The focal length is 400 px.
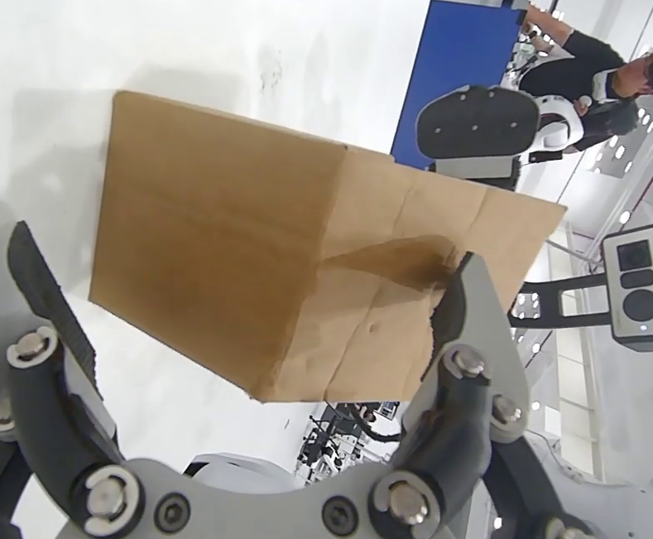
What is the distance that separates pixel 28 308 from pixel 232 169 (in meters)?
0.061

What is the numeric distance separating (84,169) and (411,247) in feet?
0.359

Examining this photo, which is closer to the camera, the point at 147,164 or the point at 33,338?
the point at 33,338

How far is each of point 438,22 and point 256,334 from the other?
3.594ft

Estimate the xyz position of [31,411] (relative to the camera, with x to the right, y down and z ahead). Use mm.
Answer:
(-50, 25, 61)

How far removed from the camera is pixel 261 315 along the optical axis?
113mm

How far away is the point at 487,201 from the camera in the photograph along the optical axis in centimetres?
14.4

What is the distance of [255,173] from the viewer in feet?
0.340

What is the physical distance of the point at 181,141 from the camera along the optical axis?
11.0cm

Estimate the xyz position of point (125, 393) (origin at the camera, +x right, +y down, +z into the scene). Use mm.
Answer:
(-100, 63, 188)

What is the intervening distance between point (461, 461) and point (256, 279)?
6.4 centimetres

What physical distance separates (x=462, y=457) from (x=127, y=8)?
14.5 centimetres

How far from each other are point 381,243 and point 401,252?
0.037ft

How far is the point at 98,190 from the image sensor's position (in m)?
0.124

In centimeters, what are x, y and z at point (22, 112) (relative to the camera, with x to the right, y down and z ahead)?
(-8.0, -4.2, 8.9)

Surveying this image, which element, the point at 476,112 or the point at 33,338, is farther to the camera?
the point at 476,112

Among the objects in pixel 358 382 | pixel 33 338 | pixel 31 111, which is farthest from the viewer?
pixel 358 382

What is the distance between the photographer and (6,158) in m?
0.089

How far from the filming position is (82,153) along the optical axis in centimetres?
11.2

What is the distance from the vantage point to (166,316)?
0.426 feet

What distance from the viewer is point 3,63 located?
8.0 cm

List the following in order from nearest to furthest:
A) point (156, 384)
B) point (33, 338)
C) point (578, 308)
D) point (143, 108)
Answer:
point (33, 338) < point (143, 108) < point (156, 384) < point (578, 308)

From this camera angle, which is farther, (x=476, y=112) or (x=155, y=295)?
(x=476, y=112)
